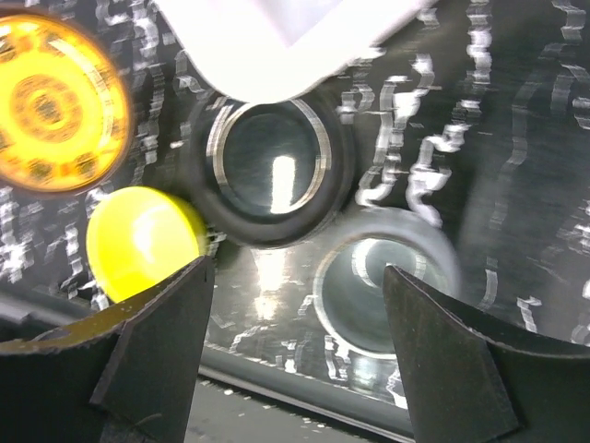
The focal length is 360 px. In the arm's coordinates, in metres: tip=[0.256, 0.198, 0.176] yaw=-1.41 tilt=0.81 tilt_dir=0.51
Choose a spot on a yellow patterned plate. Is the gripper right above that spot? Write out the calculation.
Yellow patterned plate: pixel (66, 134)
Where the gripper would land: (337, 242)
Error right in the image ≈ -0.246 m
Error up in the image ≈ 0.078 m
Image right, in the arm's axes = (cos(yaw), sin(yaw)) = (cos(-1.41), sin(-1.41)) = (0.160, -0.987)
Image up, in the arm's axes = (-sin(yaw), cos(yaw)) = (0.987, 0.160)
Move = error right × image right + error up × image up = -0.246 × (0.160, -0.987) + 0.078 × (0.987, 0.160) = (0.038, 0.255) m
Target = tip + move = (0.256, 0.198) + (0.038, 0.255) = (0.294, 0.453) m
Distance to move = √(0.038² + 0.255²) = 0.258 m
Lined up (within 0.02 m)? 0.258 ≥ 0.02, so no
